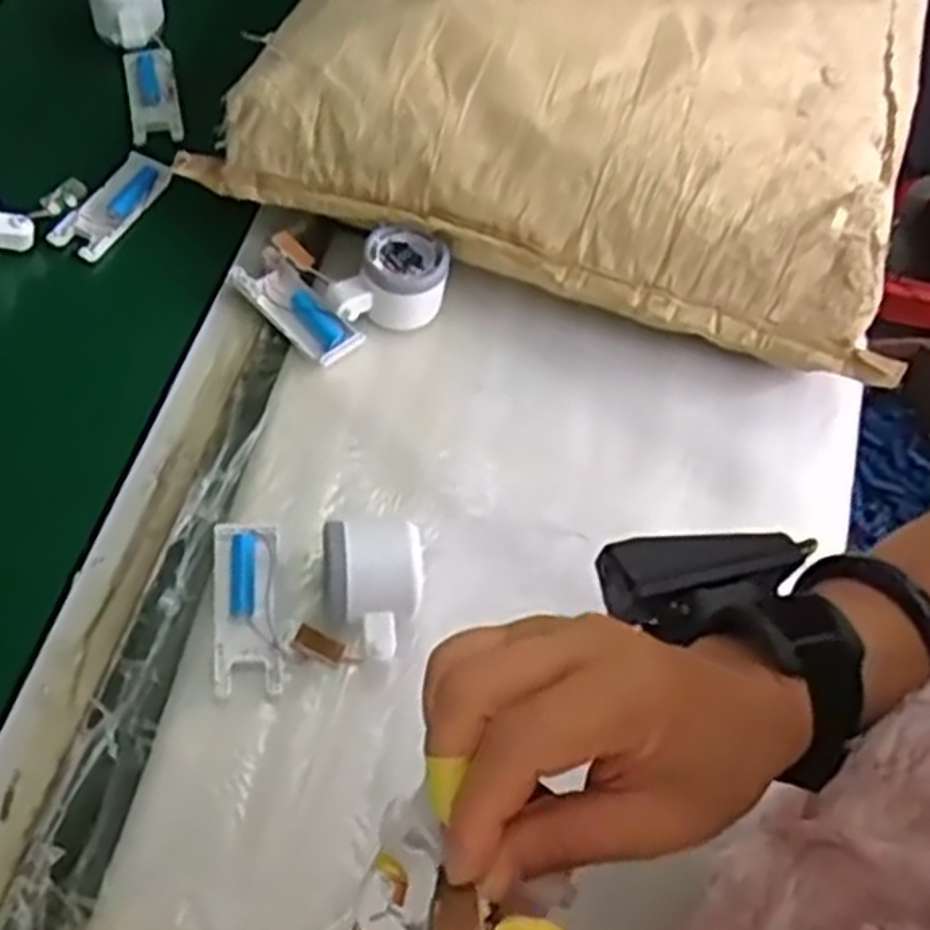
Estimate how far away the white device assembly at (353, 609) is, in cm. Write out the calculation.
Edge pixels: (213, 596), (422, 596)
Real size ~ 12.2 cm
Apparent size = 422 - 213 = 209 px
Focal length ~ 1000 px
Distance = focal length * real size / apparent size = 1000 * 12.2 / 209 = 58.4 cm
